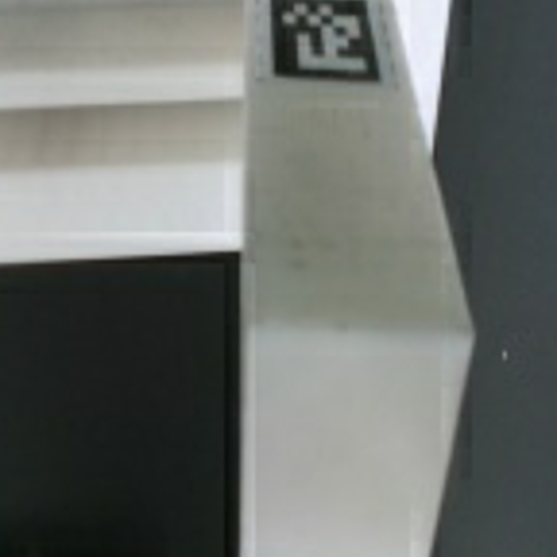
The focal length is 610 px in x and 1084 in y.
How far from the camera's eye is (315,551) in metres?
0.096

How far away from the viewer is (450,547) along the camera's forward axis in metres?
0.320

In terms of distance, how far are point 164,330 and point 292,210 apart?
0.171m

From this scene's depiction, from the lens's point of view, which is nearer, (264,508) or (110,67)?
(264,508)

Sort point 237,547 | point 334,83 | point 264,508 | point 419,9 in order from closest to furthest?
1. point 264,508
2. point 334,83
3. point 419,9
4. point 237,547

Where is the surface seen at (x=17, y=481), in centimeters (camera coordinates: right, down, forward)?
(-12.1, 5.3, 28.0)

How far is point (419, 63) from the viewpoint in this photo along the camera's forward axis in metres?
0.192

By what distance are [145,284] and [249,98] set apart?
0.483ft

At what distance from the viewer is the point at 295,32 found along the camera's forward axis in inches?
4.78

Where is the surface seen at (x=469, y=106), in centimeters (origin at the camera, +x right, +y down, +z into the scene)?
(7.1, -3.6, 23.1)

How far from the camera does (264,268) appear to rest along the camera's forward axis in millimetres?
87

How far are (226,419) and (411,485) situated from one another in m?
0.190

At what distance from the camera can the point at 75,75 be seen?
0.186m

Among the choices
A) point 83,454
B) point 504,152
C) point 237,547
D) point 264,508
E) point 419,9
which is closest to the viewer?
point 264,508

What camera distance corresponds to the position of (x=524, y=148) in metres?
0.240

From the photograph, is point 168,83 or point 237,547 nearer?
point 168,83

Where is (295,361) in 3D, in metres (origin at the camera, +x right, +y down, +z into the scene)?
(0.002, 0.006, 0.084)

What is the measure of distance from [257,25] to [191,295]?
13.7 cm

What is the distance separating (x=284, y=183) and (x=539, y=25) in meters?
0.161

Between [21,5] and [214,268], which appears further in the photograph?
[214,268]

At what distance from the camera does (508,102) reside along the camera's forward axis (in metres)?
0.232

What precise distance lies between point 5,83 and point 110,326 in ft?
0.273

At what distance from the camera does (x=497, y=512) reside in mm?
313
